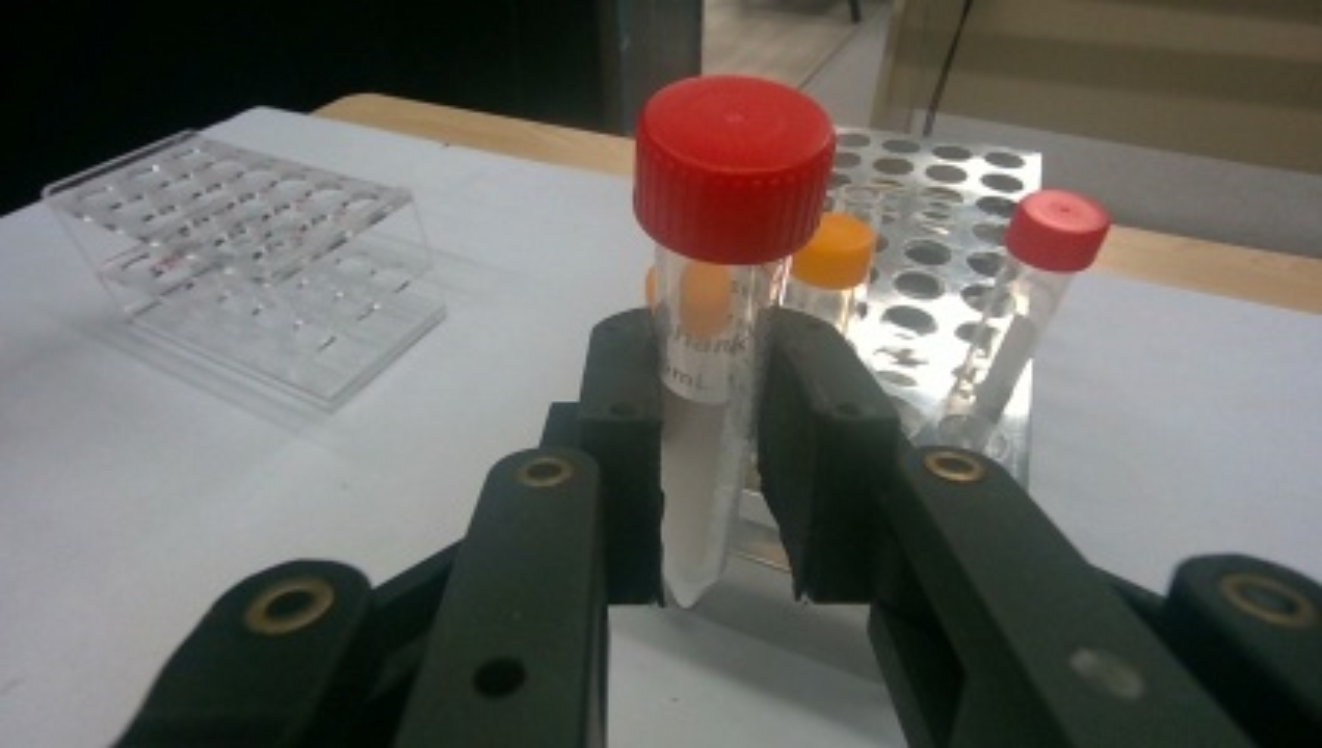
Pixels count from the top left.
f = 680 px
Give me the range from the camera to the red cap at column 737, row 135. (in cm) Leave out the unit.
6.0
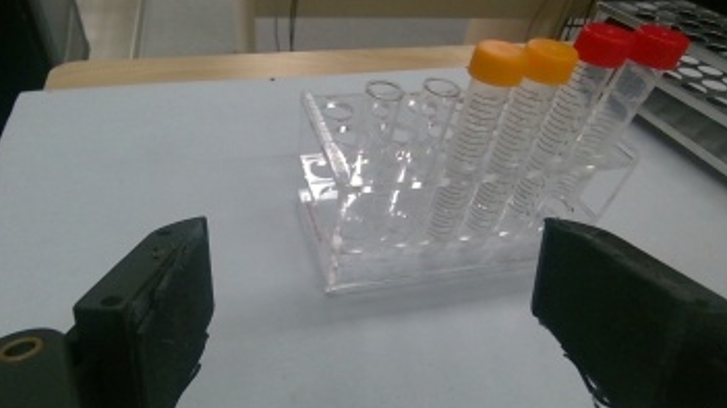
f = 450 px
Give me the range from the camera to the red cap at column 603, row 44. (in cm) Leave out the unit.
17.6
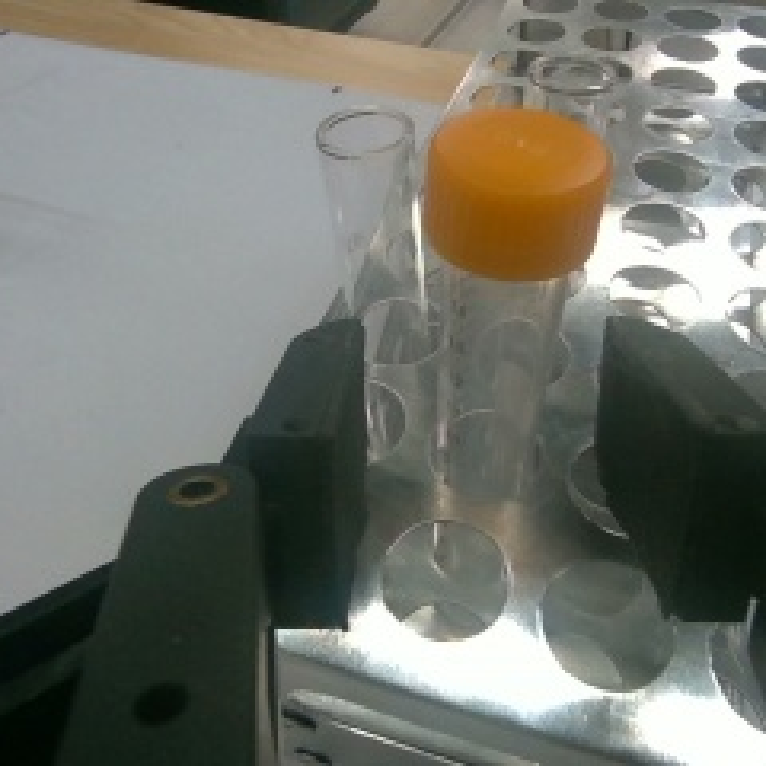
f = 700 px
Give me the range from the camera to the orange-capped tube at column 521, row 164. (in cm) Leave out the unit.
7.5
